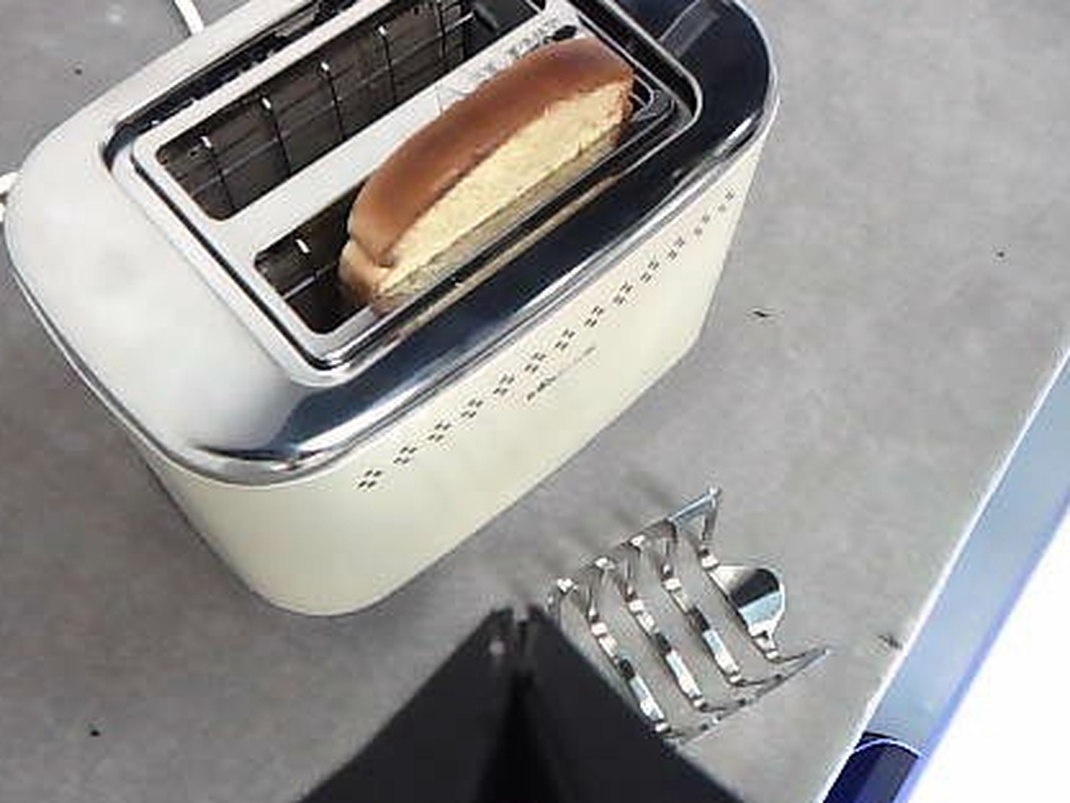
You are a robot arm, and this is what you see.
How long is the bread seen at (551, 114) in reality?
10.9 cm
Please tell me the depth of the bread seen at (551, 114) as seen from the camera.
34.5 cm
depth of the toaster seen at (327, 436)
33.4 cm
